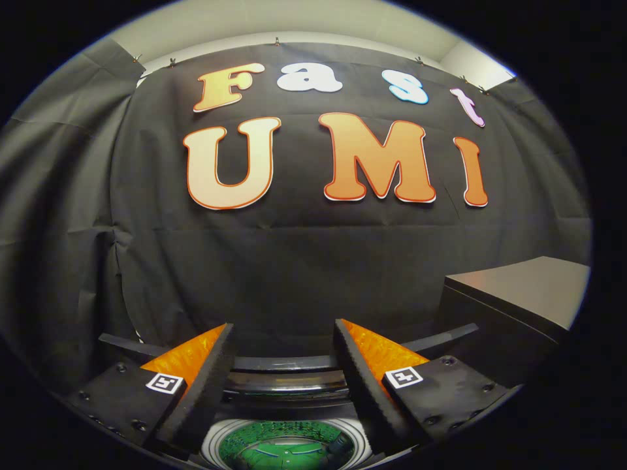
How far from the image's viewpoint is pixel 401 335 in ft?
2.05

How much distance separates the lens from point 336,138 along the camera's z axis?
0.57 meters

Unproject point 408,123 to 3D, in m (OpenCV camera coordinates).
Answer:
(0.354, -0.444, 0.583)

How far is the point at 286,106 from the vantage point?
0.56m

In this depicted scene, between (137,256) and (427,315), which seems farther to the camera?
(427,315)

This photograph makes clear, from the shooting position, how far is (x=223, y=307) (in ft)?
1.94

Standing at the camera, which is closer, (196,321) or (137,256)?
(137,256)

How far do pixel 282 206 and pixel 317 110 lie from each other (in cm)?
38.4

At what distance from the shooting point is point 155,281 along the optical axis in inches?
21.47

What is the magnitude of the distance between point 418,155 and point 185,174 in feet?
2.52

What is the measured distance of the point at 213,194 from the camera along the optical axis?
1.849 ft

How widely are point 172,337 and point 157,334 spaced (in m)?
0.06

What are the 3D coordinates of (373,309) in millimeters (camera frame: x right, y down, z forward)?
(198, 269, 613)

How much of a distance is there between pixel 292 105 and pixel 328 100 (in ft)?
0.41

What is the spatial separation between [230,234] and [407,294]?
0.60 meters

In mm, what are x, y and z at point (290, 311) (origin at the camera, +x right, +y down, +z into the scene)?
(-63, 266, 600)

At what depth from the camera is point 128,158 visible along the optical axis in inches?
18.61

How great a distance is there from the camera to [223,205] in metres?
0.57

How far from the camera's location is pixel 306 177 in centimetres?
57.6

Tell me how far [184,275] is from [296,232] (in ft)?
1.31
